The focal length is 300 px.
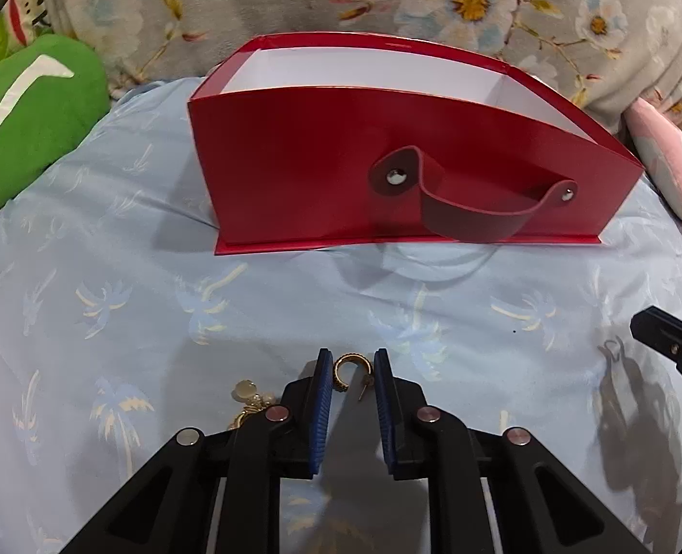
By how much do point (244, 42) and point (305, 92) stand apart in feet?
1.378

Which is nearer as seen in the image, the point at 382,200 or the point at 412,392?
the point at 412,392

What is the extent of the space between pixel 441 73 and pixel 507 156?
0.248 meters

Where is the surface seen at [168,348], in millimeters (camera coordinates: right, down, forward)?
(-86, 35, 127)

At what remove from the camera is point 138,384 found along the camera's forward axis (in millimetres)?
113

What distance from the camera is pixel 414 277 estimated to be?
0.162 metres

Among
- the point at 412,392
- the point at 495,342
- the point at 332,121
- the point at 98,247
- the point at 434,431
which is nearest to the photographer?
the point at 434,431

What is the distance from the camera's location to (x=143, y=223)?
17.9 centimetres

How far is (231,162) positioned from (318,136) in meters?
0.042

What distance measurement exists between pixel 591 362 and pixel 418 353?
0.391 ft

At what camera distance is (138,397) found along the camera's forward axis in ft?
0.358

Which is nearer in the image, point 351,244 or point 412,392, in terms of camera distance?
point 412,392

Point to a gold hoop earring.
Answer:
(345,371)

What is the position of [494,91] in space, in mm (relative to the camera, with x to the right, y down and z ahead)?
(206, -256, 309)

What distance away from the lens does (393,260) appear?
0.549 ft

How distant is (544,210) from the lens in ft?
0.553

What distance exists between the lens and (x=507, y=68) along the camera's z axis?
27.6cm

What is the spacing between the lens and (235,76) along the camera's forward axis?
176 mm
